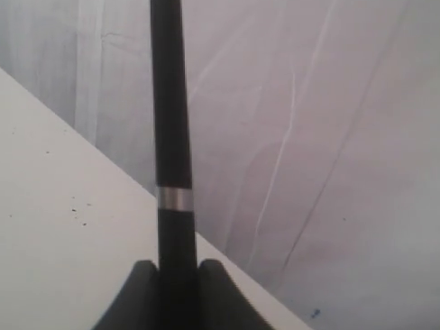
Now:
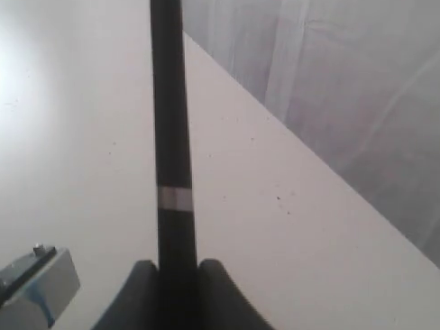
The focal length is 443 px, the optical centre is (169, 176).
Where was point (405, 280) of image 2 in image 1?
hidden
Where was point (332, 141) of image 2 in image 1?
[139, 153]
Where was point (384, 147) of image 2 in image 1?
hidden
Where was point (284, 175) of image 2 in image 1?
[82, 185]
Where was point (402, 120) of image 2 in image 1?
[194, 126]
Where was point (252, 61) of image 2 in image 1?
[58, 78]
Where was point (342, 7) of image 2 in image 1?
[132, 20]
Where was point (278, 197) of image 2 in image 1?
[75, 209]
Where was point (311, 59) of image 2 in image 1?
[111, 72]
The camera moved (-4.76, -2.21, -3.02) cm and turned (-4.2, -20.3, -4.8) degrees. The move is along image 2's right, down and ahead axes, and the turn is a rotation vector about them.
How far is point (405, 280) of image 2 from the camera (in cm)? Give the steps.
Same point in image 1: hidden, so can't triangulate
Estimated depth ~ 36.0 cm
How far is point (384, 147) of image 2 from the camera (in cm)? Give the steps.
Same point in image 1: hidden, so can't triangulate
Estimated depth ~ 53.9 cm
